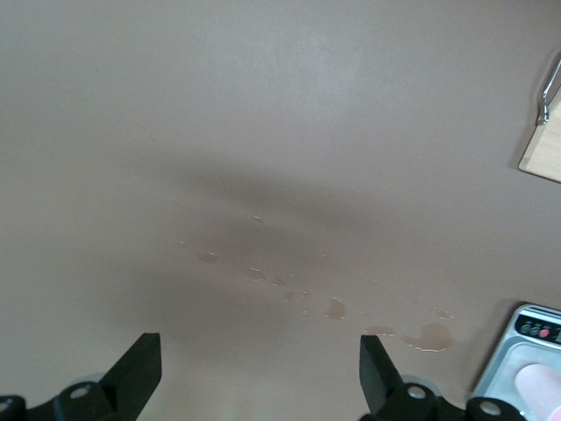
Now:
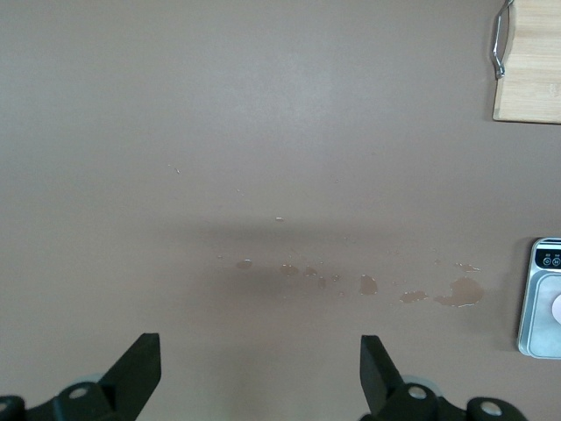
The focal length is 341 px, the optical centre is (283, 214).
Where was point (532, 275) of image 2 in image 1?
[506, 339]
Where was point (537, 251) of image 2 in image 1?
[520, 316]
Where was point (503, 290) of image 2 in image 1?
[472, 345]
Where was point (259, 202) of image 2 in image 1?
[239, 194]
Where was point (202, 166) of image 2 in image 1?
[184, 139]
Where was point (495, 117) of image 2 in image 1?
[522, 166]
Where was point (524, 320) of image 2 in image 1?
[484, 380]
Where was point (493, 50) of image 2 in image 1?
[544, 91]
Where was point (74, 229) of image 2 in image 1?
[20, 174]
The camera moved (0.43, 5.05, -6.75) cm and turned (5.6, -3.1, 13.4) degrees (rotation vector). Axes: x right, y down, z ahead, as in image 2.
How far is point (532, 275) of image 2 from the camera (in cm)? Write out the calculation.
Match in image 1: (506, 339)
Lens distortion: small
With the camera's turn undone = (506, 339) rotated by (-5.6, 3.1, -13.4) degrees = (571, 321)
Shift in y = 321 − 275 = 46 px
Pixels from centre = 321 − 214 = 107 px
Depth = (focal length × move down − pixels from centre × move ahead) ÷ shift = (341 × 5.05 − 107 × (-6.75)) ÷ 46 = (1722.05 − (-722.25)) ÷ 46 = 2444.3 ÷ 46 = 53.1 cm
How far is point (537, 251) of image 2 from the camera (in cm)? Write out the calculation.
Match in image 1: (520, 316)
Lens distortion: small
With the camera's turn undone = (520, 316) rotated by (-5.6, 3.1, -13.4) degrees = (578, 293)
Shift in y = 293 − 251 = 42 px
Pixels from centre = 293 − 214 = 79 px
Depth = (focal length × move down − pixels from centre × move ahead) ÷ shift = (341 × 5.05 − 79 × (-6.75)) ÷ 42 = (1722.05 − (-533.25)) ÷ 42 = 2255.3 ÷ 42 = 53.7 cm
